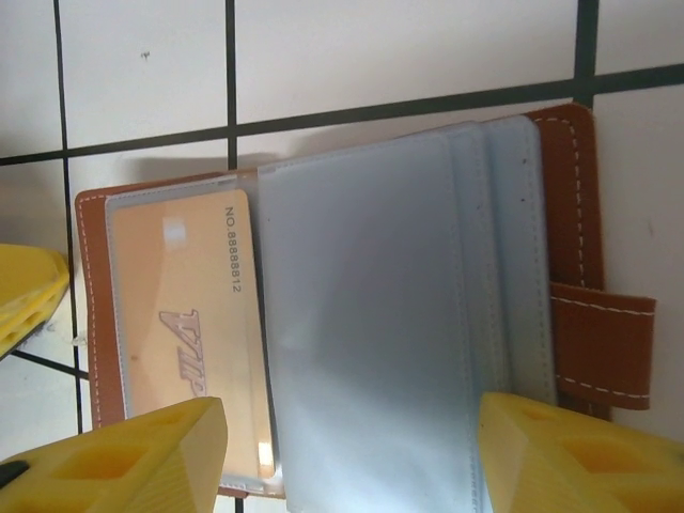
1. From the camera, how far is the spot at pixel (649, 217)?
approximately 8.5 cm
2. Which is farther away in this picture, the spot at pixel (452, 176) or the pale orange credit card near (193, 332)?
the pale orange credit card near (193, 332)
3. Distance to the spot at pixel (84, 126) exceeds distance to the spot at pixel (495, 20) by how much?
approximately 8.1 cm
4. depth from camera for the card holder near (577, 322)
approximately 8.7 cm
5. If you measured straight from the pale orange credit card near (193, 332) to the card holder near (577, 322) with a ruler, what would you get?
approximately 10.4 cm
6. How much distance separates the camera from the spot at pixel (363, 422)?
approximately 10.5 cm
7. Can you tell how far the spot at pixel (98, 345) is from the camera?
approximately 14.9 cm
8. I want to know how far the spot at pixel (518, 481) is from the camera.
approximately 7.2 cm
